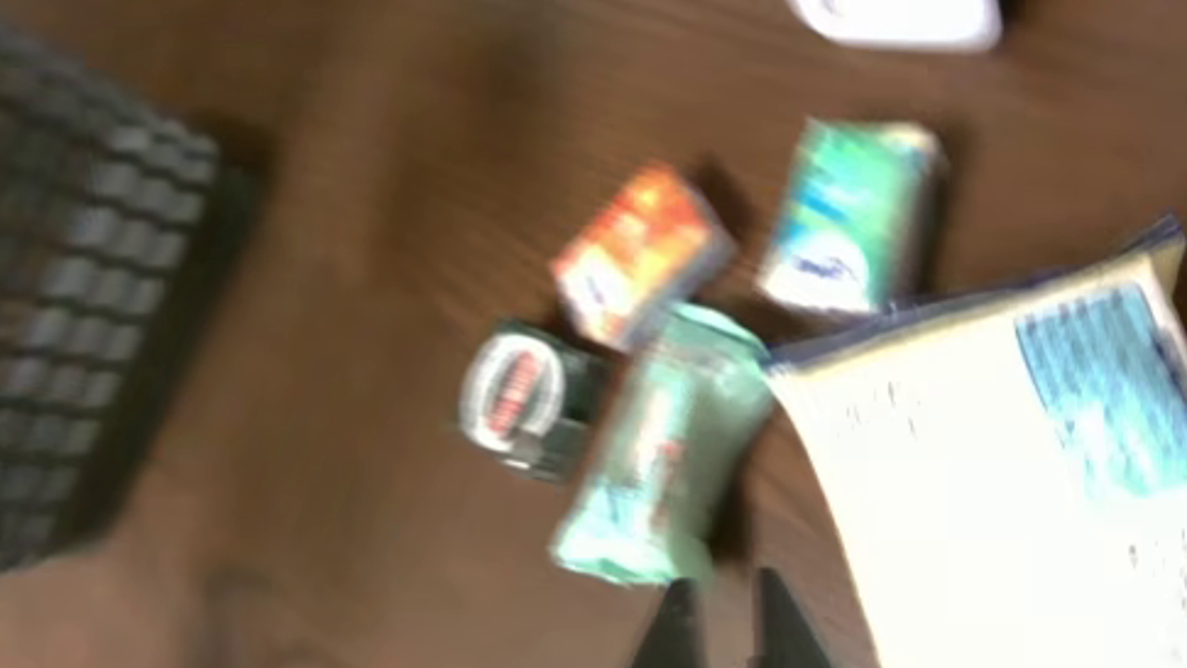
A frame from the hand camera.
the mint-green soft packet span across ... 5 centimeters
the mint-green soft packet distance from lens ... 30 centimeters
the mint-green soft packet length ... 11 centimeters
